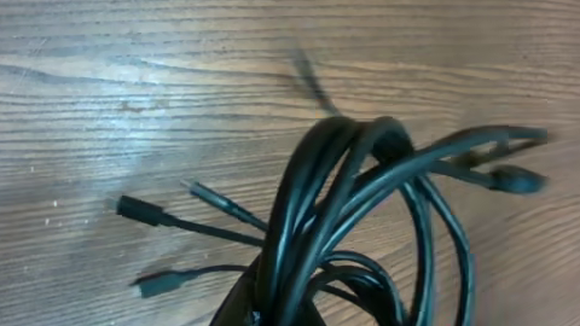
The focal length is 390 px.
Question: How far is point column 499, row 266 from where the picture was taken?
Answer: It's roughly 16.7 inches from the lens.

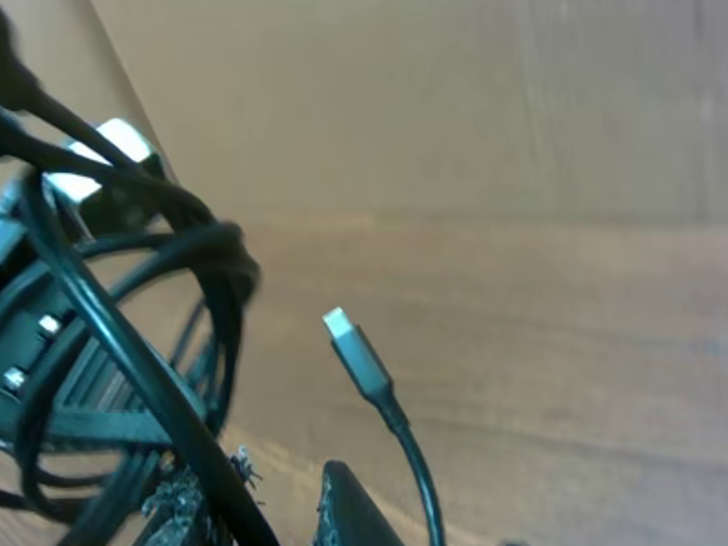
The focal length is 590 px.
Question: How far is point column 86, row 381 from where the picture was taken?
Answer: It's roughly 7.8 inches from the lens.

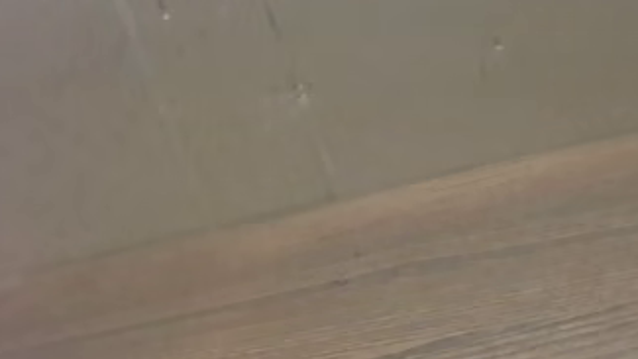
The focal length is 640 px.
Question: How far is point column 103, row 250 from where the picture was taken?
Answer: It's roughly 29.3 inches from the lens.

